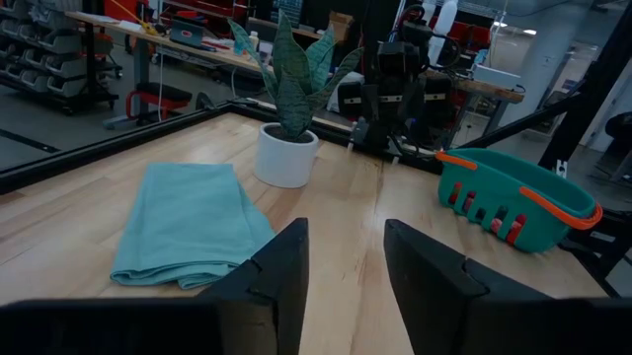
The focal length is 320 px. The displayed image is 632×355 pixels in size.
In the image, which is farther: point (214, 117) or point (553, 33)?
point (553, 33)

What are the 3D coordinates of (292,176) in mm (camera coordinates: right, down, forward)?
(-39, -7, 492)

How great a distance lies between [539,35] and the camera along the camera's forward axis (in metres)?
4.157

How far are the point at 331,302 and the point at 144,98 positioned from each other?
301.8 centimetres

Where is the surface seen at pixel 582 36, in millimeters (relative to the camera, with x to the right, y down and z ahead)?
(3420, -1867, 4102)

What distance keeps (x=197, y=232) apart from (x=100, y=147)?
0.773 ft

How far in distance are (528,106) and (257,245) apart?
5171mm

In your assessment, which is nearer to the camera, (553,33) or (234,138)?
(234,138)

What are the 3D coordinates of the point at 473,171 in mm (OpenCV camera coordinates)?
(249, -15, 512)

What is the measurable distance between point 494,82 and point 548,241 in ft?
7.066

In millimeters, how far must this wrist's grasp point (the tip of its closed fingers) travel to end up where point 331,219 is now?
339

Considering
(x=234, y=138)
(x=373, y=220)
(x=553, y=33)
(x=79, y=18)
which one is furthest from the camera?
(x=553, y=33)

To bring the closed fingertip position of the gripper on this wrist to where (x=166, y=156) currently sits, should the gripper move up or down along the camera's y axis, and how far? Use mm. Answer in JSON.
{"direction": "up", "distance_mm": 57}

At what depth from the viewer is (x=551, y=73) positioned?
13.967 feet

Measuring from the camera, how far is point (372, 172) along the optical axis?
649mm

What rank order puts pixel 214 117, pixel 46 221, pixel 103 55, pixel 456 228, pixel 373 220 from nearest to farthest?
pixel 46 221 < pixel 373 220 < pixel 456 228 < pixel 214 117 < pixel 103 55

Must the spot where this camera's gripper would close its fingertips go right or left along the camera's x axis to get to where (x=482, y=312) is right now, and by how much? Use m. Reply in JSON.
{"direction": "right", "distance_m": 0.018}

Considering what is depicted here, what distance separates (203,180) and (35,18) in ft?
10.517

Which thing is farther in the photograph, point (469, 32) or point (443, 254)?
point (469, 32)

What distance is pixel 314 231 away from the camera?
1.350ft

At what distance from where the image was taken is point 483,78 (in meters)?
2.293

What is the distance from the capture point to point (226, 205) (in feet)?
1.288

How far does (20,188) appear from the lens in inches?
13.71

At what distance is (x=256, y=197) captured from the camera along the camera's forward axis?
1.481 ft

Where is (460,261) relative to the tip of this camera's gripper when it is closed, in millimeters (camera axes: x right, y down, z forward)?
(22, 0, -37)

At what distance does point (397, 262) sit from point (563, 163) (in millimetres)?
743

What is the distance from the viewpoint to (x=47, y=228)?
1.004ft
